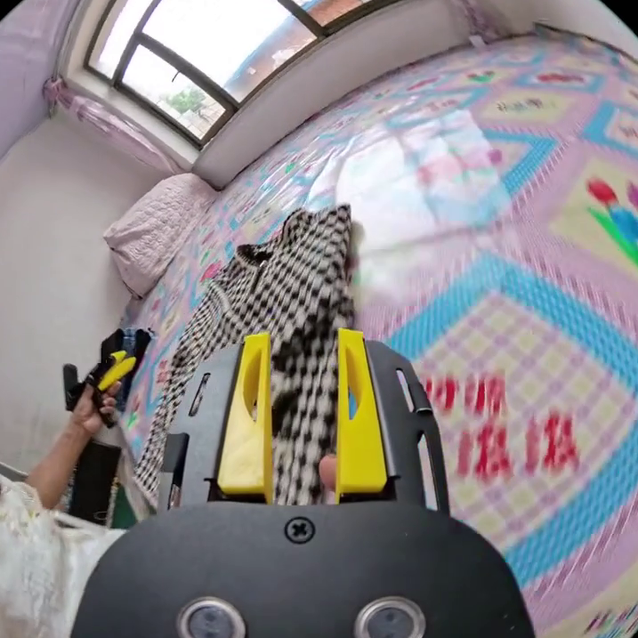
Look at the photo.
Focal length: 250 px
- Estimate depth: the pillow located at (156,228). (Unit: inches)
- 68 inches
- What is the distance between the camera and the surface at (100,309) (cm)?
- 182 centimeters
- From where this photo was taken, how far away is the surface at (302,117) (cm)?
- 150 centimeters
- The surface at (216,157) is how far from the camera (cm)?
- 185 centimeters
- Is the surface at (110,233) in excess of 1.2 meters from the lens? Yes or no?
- yes
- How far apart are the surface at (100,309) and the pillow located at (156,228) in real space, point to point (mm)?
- 959 millimeters
